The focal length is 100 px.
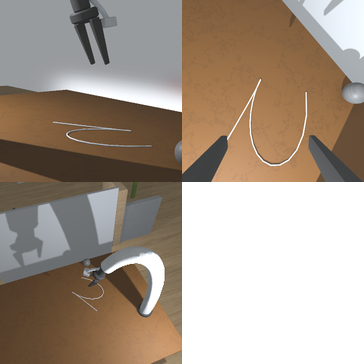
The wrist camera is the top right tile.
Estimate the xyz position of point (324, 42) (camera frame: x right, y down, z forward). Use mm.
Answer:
(284, -275, 600)

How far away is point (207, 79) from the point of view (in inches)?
10.57

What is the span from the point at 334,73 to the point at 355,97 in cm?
9.6

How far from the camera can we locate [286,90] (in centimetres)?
29.1

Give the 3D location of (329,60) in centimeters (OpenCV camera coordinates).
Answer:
(17.9, -9.8, 34.1)

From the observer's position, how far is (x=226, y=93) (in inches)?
10.42

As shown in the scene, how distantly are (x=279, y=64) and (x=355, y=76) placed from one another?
0.471 meters

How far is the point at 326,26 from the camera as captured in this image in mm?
548

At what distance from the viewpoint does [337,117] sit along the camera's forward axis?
0.288 m

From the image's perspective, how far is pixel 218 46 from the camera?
0.986ft

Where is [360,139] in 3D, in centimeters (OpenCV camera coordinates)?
(22.8, 12.9, 28.0)

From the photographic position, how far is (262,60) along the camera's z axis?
1.009 ft

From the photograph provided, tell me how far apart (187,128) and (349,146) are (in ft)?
1.308

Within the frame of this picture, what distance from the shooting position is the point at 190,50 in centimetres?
28.5

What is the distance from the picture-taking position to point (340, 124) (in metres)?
0.284
